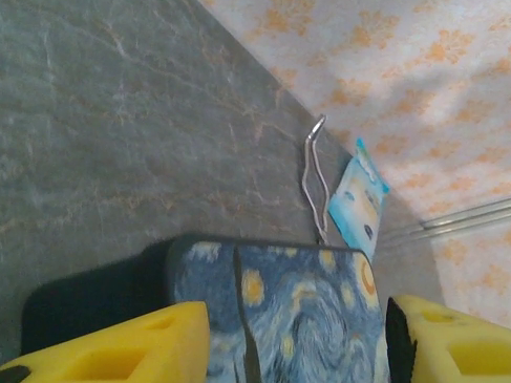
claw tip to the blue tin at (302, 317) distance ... 8.0 centimetres
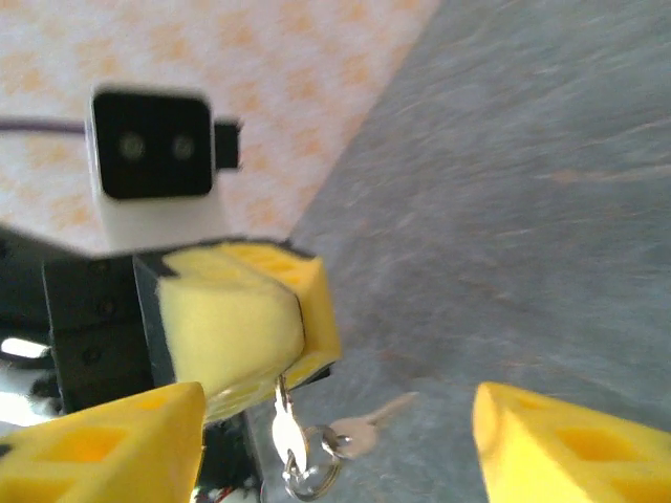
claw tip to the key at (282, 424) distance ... 3.6 centimetres
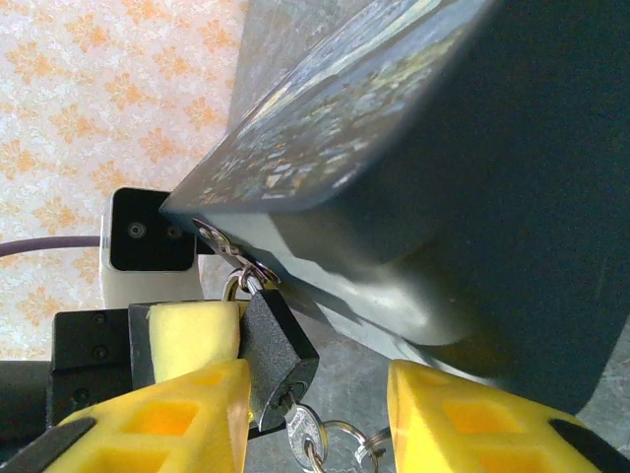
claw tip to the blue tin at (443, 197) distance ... 5.7 centimetres
